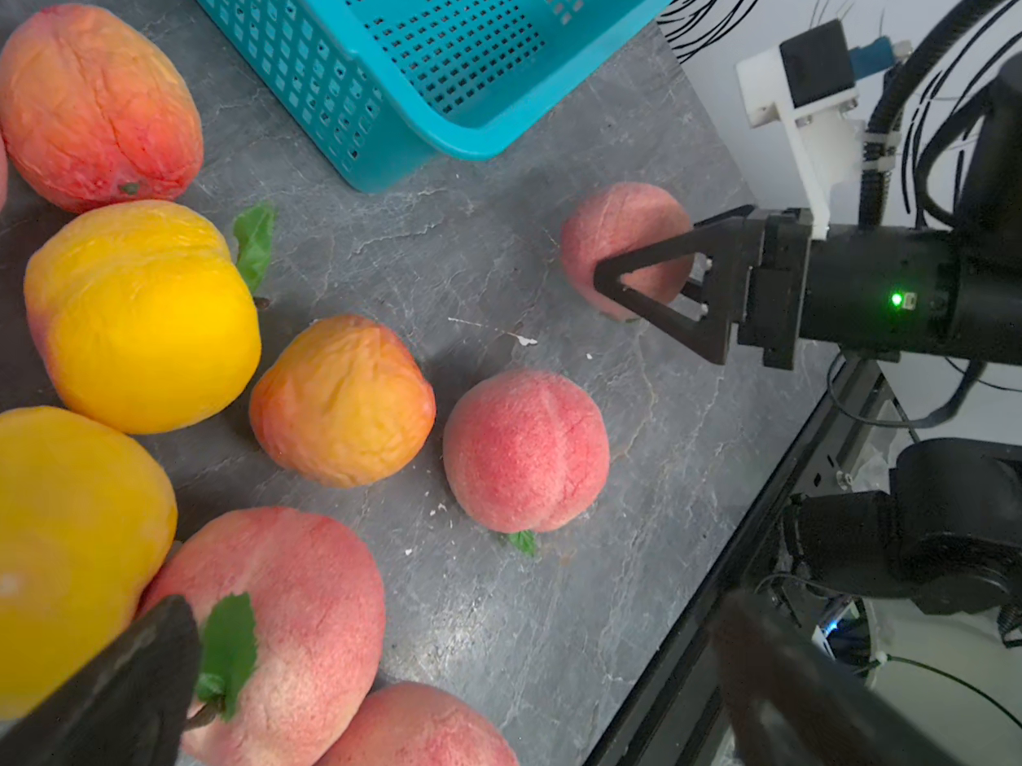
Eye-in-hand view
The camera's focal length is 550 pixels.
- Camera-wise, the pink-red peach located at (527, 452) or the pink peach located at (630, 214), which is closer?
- In the depth comparison of the pink-red peach located at (527, 452) and the pink peach located at (630, 214), the closer one is the pink-red peach.
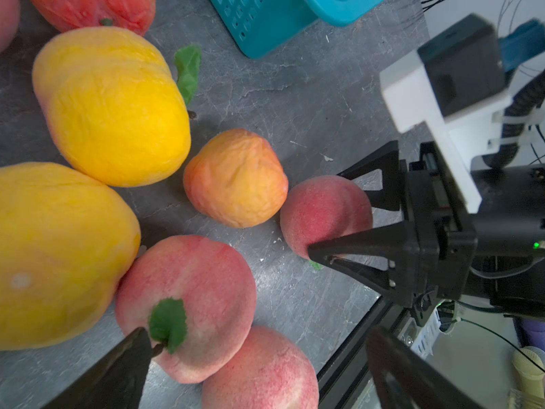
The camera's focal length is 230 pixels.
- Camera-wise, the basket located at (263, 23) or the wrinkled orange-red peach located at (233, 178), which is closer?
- In the depth comparison of the basket located at (263, 23) and the wrinkled orange-red peach located at (233, 178), the closer one is the wrinkled orange-red peach.
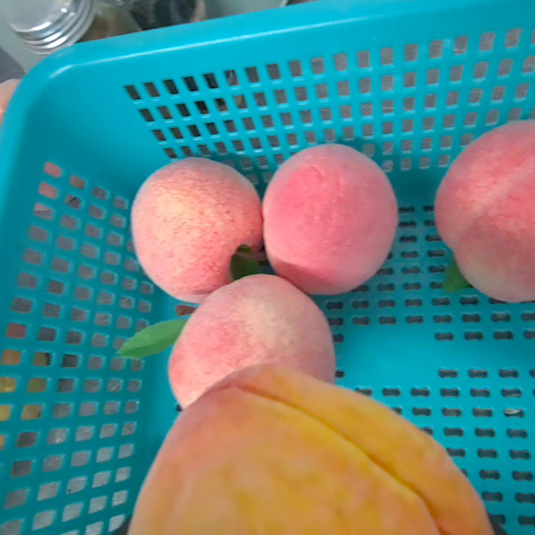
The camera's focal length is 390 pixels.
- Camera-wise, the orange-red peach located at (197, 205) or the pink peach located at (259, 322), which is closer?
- In the depth comparison of the orange-red peach located at (197, 205) and the pink peach located at (259, 322), the closer one is the pink peach.
